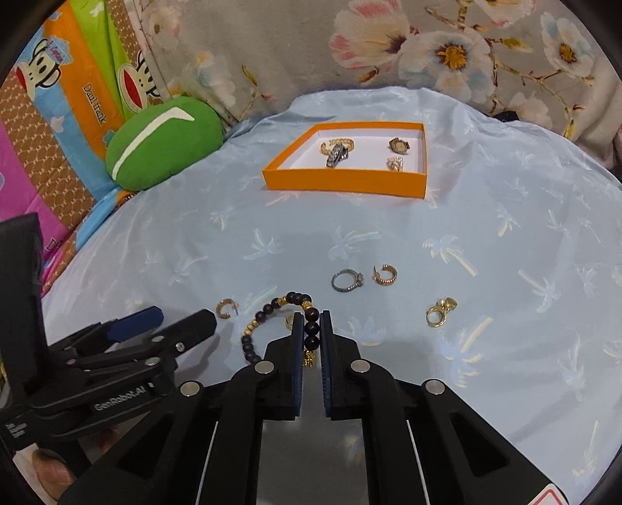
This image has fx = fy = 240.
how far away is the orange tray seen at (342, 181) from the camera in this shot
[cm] Around 26.6 cm.
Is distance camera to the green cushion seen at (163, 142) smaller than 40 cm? No
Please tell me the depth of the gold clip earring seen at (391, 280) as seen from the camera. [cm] I'd estimate 17.3 cm.
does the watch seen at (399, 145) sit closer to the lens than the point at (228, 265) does No
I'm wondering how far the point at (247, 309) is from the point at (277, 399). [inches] I get 4.8 in.
